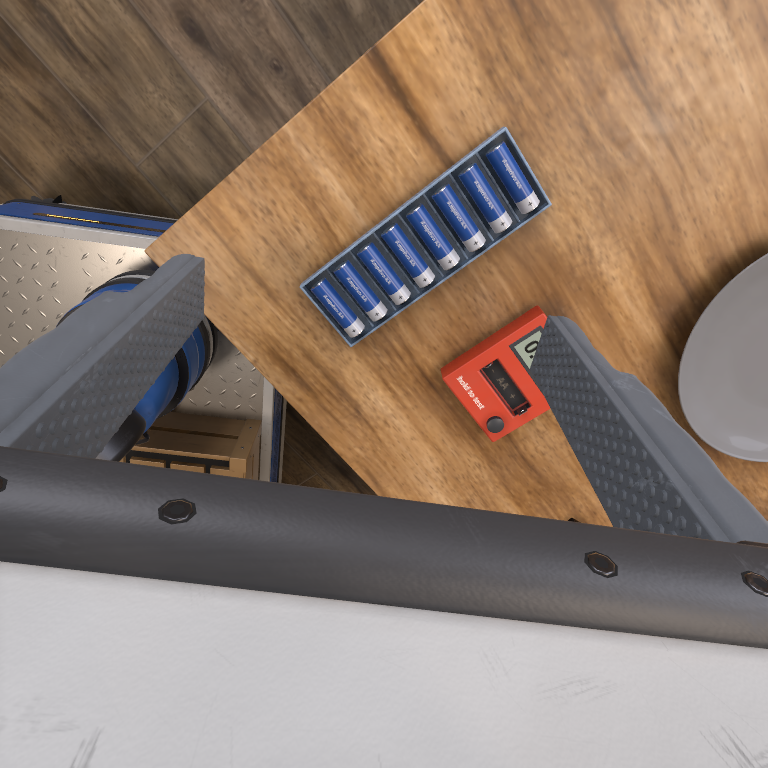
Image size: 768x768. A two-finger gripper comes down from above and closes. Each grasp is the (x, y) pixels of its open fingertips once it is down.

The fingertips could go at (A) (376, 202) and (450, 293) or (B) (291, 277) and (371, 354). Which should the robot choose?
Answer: A

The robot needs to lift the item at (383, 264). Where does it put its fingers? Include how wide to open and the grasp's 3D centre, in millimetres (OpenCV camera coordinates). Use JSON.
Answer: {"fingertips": [[385, 196], [453, 290]], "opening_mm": 85, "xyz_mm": [27, -101, 394]}

